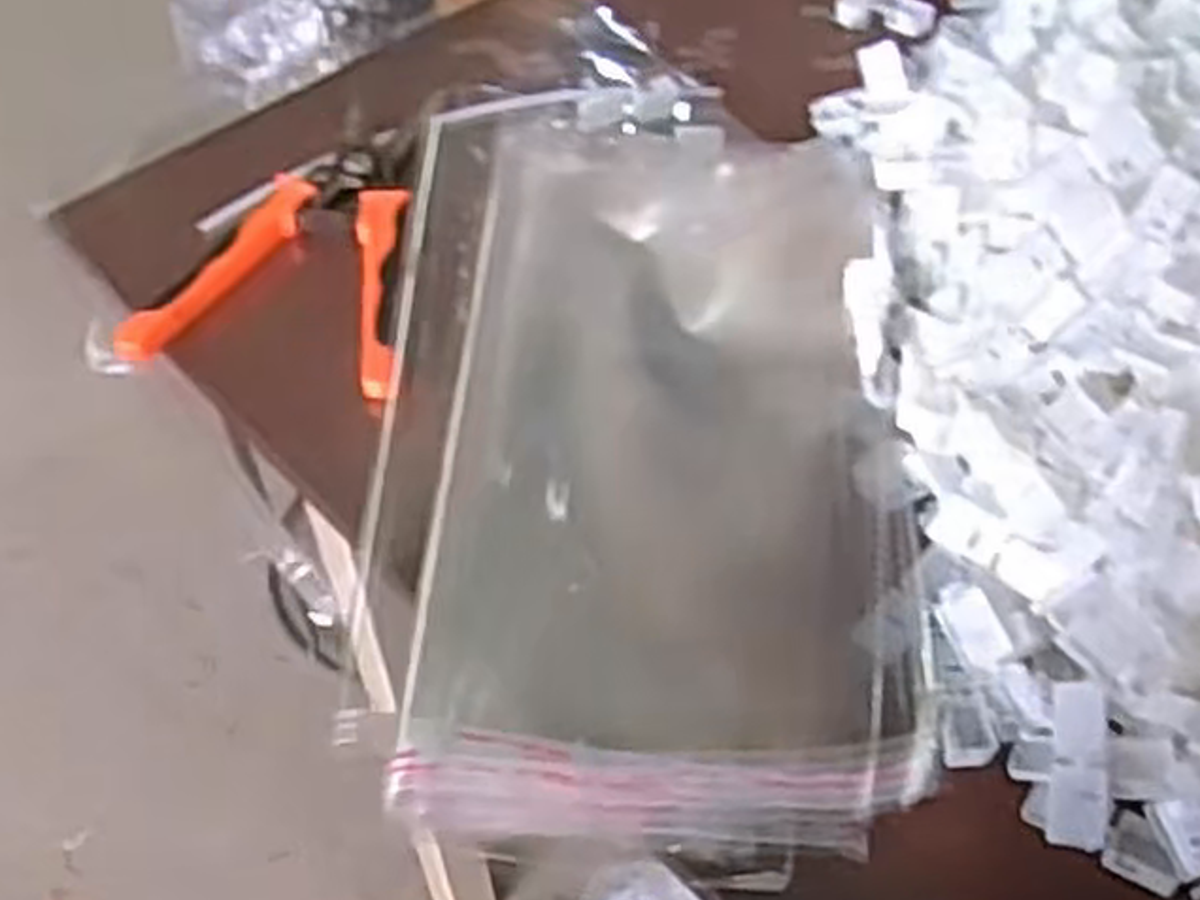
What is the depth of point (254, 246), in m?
0.636
